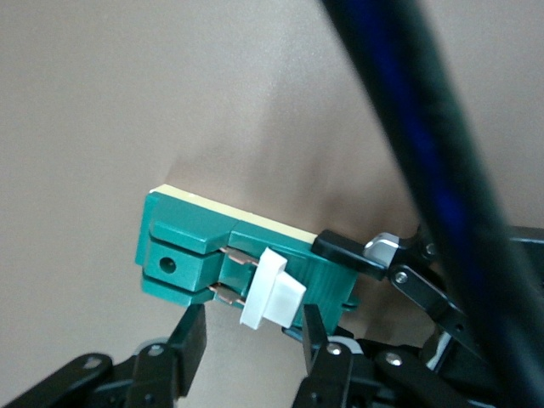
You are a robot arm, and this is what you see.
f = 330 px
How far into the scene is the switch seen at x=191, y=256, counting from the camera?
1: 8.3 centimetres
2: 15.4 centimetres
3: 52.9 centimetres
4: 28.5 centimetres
2
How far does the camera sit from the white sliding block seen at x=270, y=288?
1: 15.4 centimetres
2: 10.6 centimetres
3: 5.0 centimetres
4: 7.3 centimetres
1
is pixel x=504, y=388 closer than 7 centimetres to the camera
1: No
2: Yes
1
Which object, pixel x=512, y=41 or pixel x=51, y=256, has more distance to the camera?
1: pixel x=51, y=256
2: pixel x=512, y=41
1
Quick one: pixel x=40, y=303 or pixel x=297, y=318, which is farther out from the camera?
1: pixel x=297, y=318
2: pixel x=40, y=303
2
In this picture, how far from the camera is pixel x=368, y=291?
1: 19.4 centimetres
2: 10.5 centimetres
1
